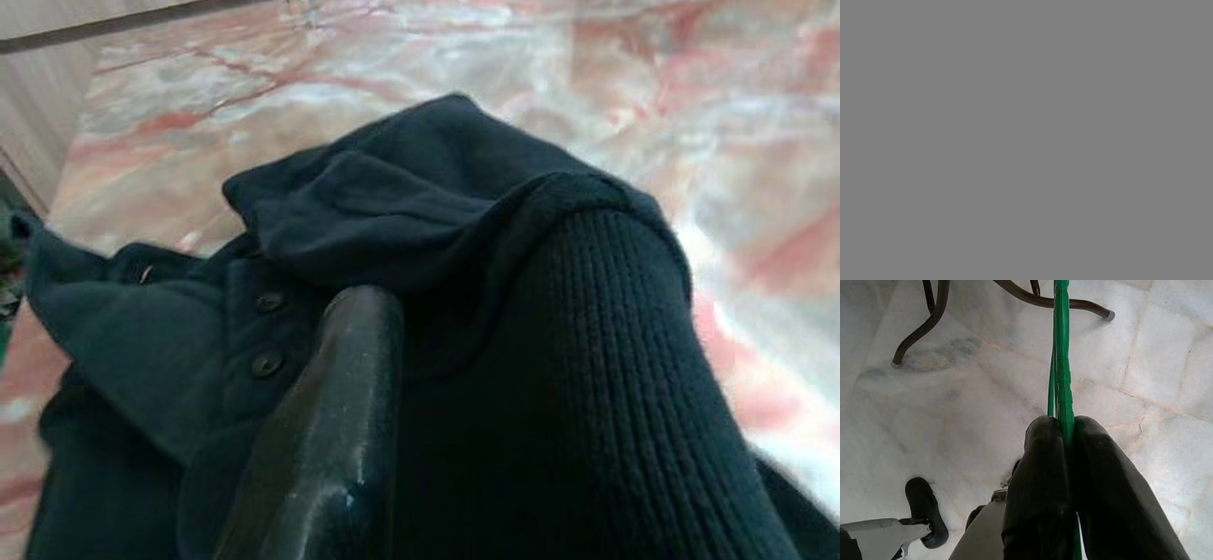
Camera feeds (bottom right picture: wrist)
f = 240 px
Q: Straight-line distance, the point at <1182, 456> to the point at <1008, 416> in metres?
A: Estimated: 0.458m.
Q: Checking: how far is the point at <956, 400> from my camera right now in metres?
A: It's roughly 0.637m from the lens.
Q: Find the distance between the point at <919, 496> and the point at <956, 400>. I need it in metres.
A: Around 0.267m, point to point.
Q: Using depth, how far is the point at <888, 358> from the point at <932, 422> in metres?
A: My estimate is 0.229m.
Q: how about the point at <1175, 409>, is it farther than 0.4m from the camera
Return a boolean.
A: True
Q: Depth estimate for the point at <932, 422>, please. I need it in metres.
A: Close to 0.637m.
Q: Depth of the point at <1008, 416> from the viewer in metres?
A: About 0.621m from the camera.
